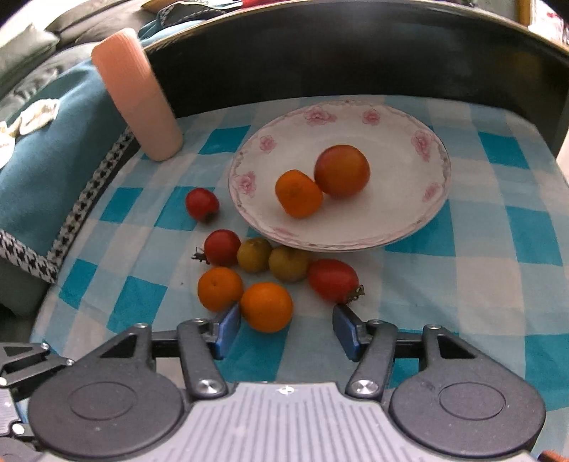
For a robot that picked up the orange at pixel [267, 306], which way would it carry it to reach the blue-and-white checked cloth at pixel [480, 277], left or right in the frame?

right

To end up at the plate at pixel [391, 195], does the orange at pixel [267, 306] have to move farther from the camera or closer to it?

farther

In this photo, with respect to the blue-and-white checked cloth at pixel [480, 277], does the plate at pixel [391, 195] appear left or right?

left

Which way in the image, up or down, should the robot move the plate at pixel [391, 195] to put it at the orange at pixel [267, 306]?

down

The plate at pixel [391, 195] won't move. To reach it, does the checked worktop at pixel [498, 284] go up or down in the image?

up

